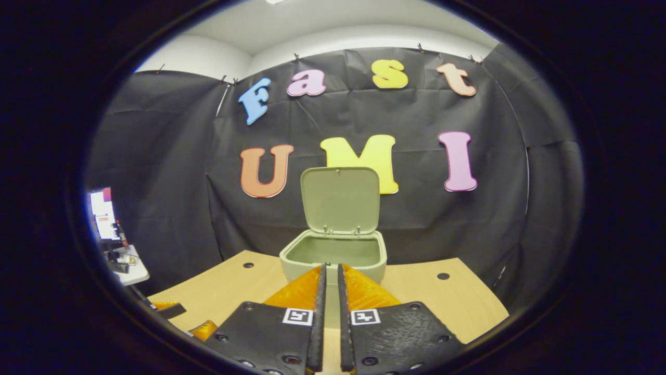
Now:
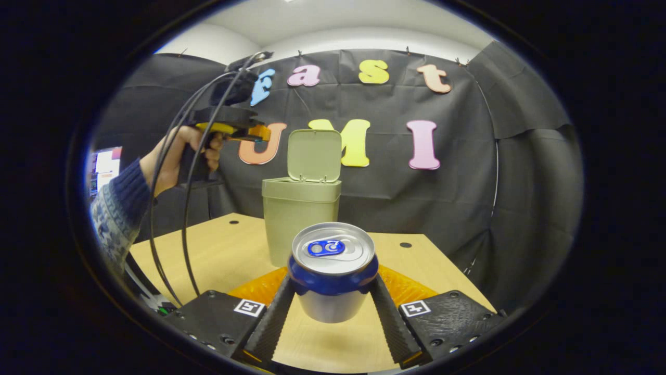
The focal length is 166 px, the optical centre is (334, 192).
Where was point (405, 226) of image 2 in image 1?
[440, 253]
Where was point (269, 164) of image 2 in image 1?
[278, 196]
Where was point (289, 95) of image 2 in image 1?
[291, 109]
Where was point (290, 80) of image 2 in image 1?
[290, 90]
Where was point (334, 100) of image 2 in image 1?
[347, 112]
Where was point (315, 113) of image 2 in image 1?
[326, 130]
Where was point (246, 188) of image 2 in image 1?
[257, 226]
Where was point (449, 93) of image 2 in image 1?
[475, 96]
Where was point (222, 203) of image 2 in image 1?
[232, 239]
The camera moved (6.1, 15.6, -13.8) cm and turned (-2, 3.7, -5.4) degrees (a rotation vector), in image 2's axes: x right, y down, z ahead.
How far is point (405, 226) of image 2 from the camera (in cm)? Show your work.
Same point in image 1: (440, 253)
Lens distortion: too large to triangulate
Depth by eye ≈ 82.5 cm
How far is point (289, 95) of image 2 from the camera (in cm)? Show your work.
Same point in image 1: (291, 109)
Lens distortion: too large to triangulate
Depth by eye ≈ 88.9 cm
